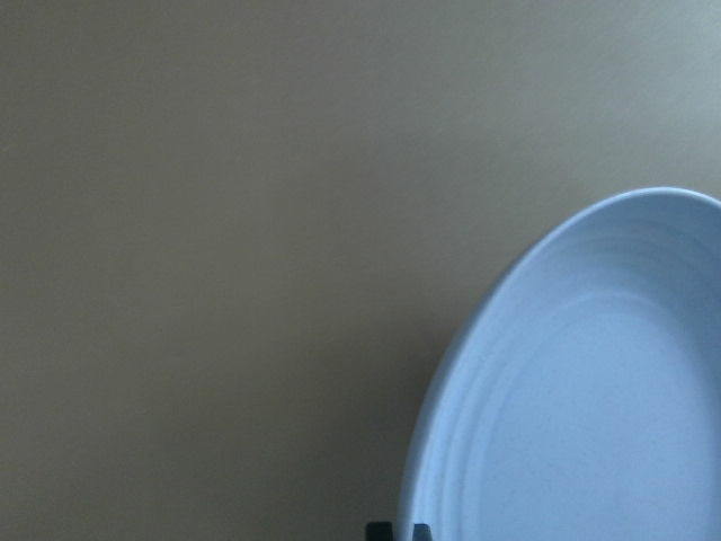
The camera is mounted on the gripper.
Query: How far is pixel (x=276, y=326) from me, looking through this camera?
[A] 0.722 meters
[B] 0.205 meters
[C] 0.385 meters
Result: [B]
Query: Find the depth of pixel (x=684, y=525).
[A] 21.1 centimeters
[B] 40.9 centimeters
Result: [A]
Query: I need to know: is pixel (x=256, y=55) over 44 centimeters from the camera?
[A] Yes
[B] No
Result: [B]
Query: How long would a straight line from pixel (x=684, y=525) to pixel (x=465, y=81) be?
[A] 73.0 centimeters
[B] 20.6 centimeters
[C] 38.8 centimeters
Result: [B]
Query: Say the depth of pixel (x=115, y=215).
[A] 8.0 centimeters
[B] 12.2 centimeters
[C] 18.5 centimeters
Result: [C]
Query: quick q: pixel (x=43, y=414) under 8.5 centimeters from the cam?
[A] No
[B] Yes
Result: [A]
